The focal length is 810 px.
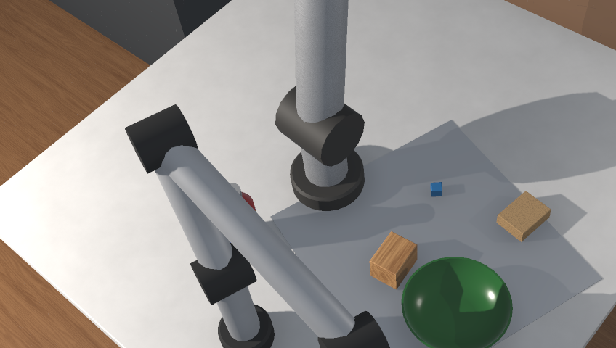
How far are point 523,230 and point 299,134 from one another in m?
0.360

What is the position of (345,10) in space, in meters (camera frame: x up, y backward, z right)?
(0.207, -1.030, 0.047)

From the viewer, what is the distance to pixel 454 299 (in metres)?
1.166

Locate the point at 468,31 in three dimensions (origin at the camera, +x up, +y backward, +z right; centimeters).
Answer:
(26.2, -149.0, 29.5)

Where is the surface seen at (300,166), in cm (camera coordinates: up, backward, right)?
(1.2, -130.0, -1.2)

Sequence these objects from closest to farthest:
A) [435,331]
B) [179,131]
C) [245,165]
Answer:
1. [179,131]
2. [435,331]
3. [245,165]

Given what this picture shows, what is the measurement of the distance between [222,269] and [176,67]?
626mm

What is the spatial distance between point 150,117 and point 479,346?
540 mm

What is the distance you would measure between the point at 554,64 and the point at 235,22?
0.599 meters

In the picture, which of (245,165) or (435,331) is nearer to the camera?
(435,331)

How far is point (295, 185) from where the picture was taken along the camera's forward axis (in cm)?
128.1

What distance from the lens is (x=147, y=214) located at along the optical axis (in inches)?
52.01

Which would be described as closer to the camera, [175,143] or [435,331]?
[175,143]

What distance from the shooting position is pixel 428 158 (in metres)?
1.326

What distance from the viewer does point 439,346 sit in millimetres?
1113

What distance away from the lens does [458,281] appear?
46.28 inches

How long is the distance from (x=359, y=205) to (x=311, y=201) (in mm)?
78

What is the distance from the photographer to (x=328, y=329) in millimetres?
912

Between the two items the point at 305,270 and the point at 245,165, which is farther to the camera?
the point at 245,165

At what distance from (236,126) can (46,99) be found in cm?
117.3

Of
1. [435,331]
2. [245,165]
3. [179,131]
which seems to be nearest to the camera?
[179,131]

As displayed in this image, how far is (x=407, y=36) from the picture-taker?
59.02 inches

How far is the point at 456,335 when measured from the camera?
1133 mm
